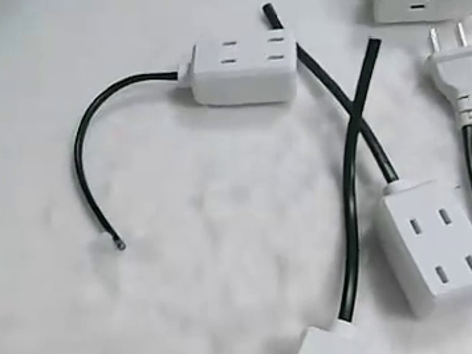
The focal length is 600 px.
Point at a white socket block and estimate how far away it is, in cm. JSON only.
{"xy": [444, 267], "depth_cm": 20.1}
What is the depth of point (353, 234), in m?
0.221
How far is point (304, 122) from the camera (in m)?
0.243
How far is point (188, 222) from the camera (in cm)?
23.3
